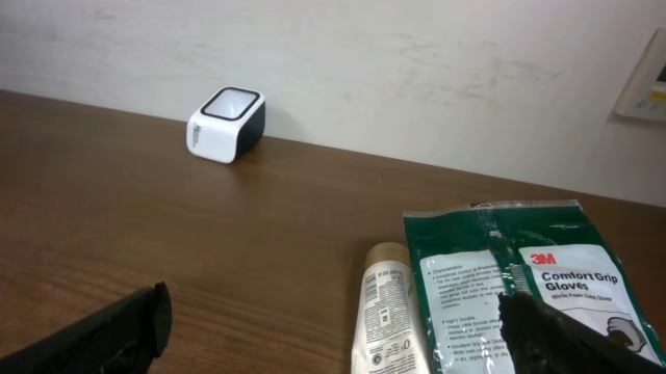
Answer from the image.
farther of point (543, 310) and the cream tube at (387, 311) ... cream tube at (387, 311)
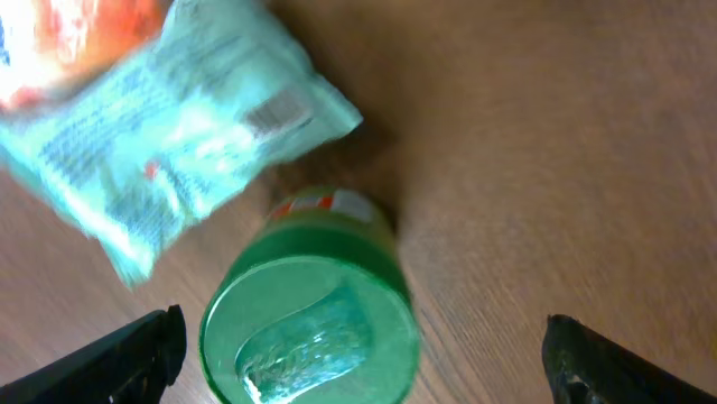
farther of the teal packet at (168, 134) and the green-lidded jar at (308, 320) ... teal packet
